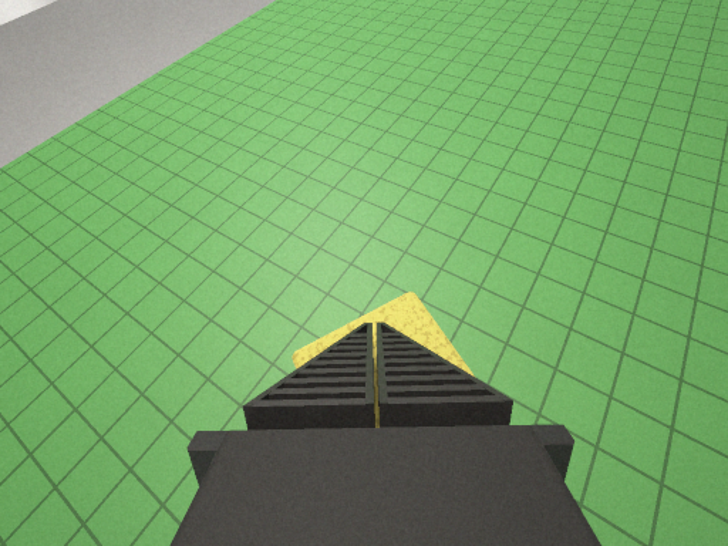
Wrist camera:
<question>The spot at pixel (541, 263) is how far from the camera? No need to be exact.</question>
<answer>0.20 m from the camera.</answer>
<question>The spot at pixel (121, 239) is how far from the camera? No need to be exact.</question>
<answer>0.24 m from the camera.</answer>
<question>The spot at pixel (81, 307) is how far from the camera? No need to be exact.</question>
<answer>0.22 m from the camera.</answer>
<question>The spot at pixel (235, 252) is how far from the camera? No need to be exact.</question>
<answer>0.23 m from the camera.</answer>
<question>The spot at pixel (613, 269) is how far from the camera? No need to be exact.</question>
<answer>0.20 m from the camera.</answer>
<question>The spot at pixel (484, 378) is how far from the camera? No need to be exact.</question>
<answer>0.17 m from the camera.</answer>
